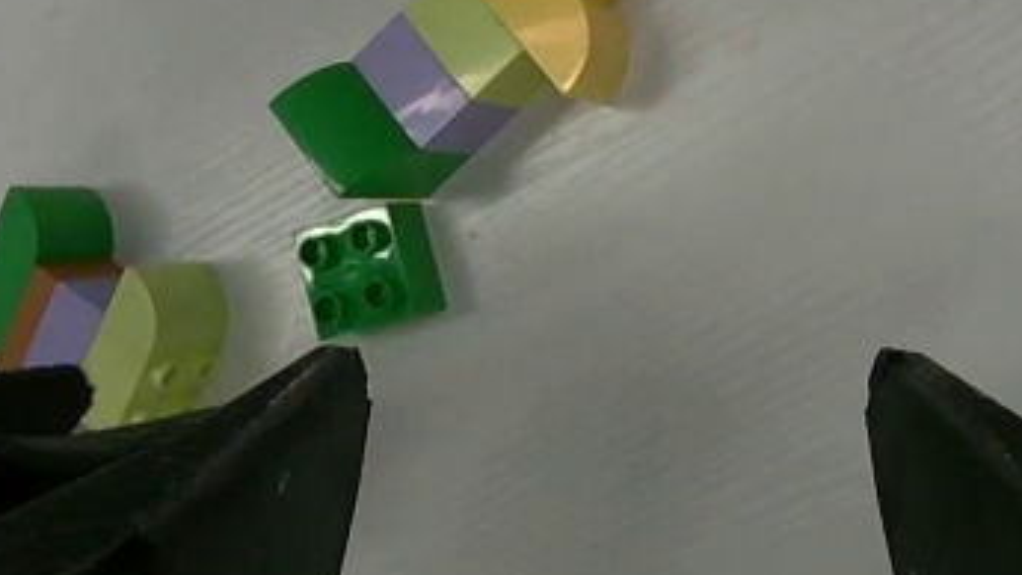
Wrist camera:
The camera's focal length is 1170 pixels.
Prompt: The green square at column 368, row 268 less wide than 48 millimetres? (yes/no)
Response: yes

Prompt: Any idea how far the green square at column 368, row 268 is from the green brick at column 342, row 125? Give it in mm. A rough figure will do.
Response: roughly 44 millimetres

